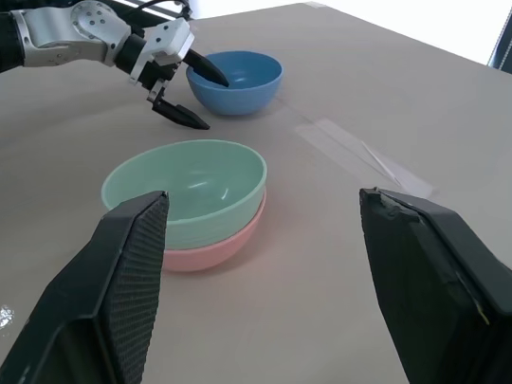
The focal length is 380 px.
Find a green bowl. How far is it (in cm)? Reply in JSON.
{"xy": [212, 179], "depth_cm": 35.6}
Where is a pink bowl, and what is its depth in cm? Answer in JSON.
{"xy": [188, 260], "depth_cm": 27.1}
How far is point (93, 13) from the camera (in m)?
0.417
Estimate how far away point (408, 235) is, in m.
0.074
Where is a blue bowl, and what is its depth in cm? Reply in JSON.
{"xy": [252, 74], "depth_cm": 54.5}
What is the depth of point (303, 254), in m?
0.324
